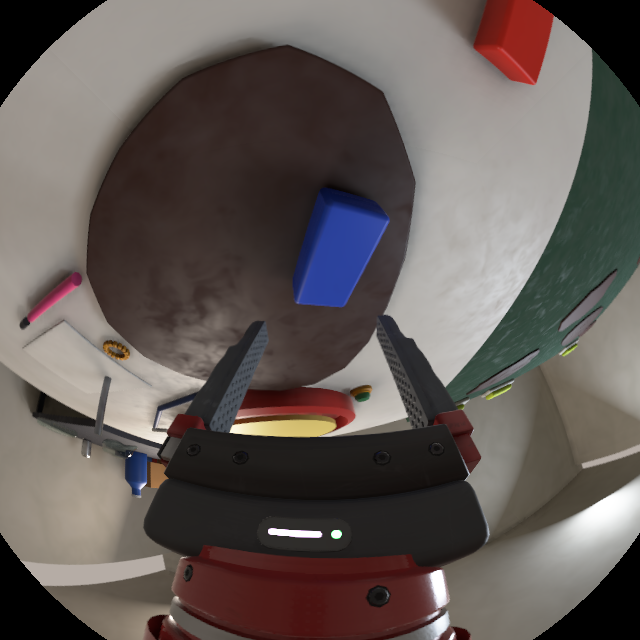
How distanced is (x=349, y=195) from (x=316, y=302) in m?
0.09

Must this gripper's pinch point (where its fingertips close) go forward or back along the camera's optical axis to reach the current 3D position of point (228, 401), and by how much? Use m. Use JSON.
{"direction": "back", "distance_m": 0.073}

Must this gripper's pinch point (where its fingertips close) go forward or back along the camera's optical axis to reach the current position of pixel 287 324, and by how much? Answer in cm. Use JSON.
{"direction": "forward", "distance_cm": 8.5}

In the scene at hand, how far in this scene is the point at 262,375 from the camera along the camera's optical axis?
344 millimetres

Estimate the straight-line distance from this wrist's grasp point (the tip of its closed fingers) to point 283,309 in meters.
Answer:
0.08

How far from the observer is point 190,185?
118mm

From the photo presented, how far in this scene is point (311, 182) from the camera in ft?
0.44

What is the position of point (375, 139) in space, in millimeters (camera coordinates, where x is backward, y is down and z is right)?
(-115, -116, 36)

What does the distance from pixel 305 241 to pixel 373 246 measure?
49 mm

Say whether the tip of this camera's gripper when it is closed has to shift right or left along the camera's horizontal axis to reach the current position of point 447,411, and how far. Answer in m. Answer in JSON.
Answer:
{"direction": "right", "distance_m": 0.046}

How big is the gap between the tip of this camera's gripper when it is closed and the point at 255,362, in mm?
55

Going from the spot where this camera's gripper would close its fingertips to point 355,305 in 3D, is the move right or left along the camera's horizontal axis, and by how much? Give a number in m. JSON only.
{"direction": "right", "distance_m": 0.037}

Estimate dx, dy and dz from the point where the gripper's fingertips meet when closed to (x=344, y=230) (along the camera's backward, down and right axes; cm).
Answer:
(3.1, -6.2, 1.4)

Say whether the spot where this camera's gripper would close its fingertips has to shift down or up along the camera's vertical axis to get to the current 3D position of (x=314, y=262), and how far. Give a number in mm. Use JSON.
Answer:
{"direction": "up", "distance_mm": 45}

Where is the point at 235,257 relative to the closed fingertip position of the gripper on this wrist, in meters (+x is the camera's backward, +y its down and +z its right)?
(-0.004, -0.056, -0.069)

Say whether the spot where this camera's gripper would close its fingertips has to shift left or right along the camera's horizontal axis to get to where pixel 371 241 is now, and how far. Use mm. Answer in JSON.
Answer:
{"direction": "right", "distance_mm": 34}

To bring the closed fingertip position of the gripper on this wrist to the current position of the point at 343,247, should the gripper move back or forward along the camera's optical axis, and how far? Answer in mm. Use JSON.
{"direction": "back", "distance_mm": 20}

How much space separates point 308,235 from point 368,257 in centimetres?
4.5

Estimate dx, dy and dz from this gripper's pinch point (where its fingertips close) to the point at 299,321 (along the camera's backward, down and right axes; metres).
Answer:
(-0.084, -0.004, -0.023)

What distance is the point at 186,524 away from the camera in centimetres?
3.1
